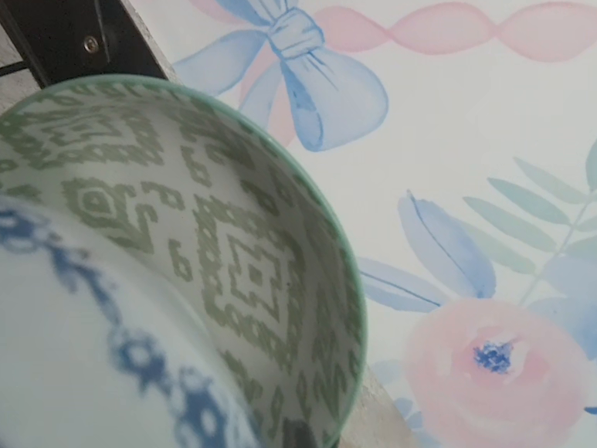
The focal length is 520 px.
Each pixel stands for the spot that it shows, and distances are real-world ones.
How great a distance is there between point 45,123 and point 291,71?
202mm

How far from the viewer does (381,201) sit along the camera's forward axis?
0.345m

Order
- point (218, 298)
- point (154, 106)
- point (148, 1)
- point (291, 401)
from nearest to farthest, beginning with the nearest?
point (154, 106) < point (291, 401) < point (218, 298) < point (148, 1)

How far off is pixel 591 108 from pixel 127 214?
0.842 feet

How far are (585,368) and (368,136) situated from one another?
0.213m

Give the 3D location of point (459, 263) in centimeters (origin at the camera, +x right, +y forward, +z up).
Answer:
(10.4, 35.9, -2.3)

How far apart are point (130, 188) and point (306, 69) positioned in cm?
17.0

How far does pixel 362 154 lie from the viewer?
33.0 centimetres

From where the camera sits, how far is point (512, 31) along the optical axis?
11.05 inches

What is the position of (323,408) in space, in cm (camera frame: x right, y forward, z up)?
(0.6, 14.5, -4.5)

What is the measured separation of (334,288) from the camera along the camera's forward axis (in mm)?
136

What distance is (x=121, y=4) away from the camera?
16.5 centimetres

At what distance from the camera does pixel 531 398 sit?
0.404 m

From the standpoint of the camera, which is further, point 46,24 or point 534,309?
point 534,309

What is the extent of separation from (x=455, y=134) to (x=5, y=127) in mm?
255

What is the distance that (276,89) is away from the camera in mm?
317

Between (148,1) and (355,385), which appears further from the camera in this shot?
(148,1)

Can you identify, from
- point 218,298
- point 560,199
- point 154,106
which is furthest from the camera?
point 560,199

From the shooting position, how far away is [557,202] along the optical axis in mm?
326

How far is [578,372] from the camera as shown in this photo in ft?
1.264

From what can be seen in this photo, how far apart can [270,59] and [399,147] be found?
95 mm

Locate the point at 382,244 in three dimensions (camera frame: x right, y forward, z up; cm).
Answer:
(5.4, 36.0, -1.1)
